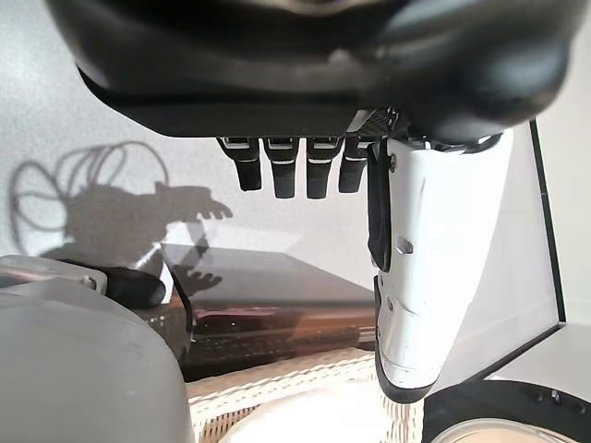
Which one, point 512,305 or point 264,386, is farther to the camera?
point 512,305

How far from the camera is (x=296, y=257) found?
2.345 ft

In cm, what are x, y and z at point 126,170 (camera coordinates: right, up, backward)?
(-31.7, 8.4, -54.4)

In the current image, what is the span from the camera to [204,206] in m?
0.611

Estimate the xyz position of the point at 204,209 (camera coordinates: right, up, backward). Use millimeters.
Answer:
(-200, 13, -611)

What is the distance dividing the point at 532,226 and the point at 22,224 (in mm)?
1678

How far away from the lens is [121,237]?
539 millimetres

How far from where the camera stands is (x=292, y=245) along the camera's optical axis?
709 millimetres

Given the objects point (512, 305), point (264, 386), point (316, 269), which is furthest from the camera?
point (512, 305)

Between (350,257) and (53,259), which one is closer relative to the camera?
(53,259)

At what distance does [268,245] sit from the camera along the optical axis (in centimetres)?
67.9

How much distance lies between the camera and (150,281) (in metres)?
0.553

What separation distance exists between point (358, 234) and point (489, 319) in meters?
0.721

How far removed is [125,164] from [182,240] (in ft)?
0.559

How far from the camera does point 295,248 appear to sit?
0.714 metres

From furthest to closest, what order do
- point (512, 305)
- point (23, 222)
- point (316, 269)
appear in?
point (512, 305) > point (316, 269) > point (23, 222)

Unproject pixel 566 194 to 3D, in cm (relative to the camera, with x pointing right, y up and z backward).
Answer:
(122.4, 10.2, -137.7)

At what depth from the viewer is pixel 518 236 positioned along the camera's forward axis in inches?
48.96

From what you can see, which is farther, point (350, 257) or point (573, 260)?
point (573, 260)

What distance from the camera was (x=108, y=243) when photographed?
53.0cm

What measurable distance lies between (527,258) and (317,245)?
1.088 m

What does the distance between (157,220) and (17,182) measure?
8.23 inches

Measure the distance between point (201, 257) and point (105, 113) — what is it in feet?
1.017
